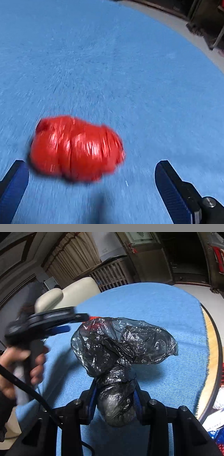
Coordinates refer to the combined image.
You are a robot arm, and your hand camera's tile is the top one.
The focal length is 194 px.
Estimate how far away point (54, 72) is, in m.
0.24
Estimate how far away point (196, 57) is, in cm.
32.9
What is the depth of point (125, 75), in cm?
25.9
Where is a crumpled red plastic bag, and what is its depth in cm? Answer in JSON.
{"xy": [77, 148], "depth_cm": 13.4}
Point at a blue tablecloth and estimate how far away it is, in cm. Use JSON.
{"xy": [28, 72], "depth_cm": 23.7}
